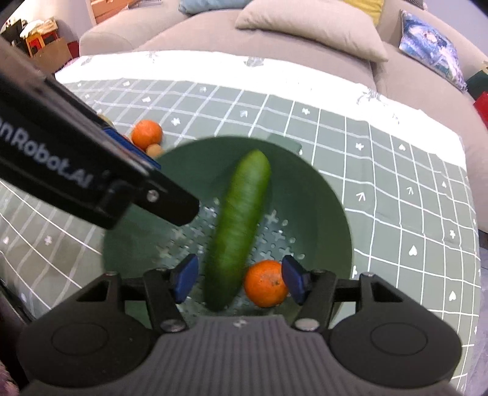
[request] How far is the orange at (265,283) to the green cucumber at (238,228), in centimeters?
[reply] 5.3 cm
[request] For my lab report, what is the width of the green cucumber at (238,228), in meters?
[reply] 0.037 m
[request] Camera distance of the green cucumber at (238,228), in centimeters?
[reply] 19.6 cm
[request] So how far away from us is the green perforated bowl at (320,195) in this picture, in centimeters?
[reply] 19.1 cm
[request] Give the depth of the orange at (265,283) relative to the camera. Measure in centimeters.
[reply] 18.9 cm
